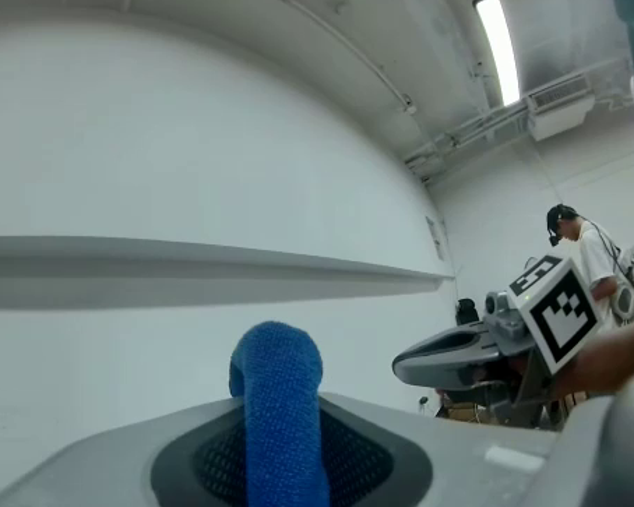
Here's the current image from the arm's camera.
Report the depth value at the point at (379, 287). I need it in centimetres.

The distance between the lens and the point at (379, 287) is 150.7 centimetres.

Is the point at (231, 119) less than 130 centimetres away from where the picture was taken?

Yes.

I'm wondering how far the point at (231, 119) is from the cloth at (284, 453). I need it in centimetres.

In the real scene, the cloth at (284, 453) and the point at (231, 119) are separated by 115.5 centimetres, point to point.

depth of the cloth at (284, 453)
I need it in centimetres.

From the viewpoint of this photo, the cloth at (284, 453) is 4.9 centimetres away.

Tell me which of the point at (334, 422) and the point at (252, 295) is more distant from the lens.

Comparing the point at (252, 295) and the point at (334, 422), the more distant object is the point at (252, 295).

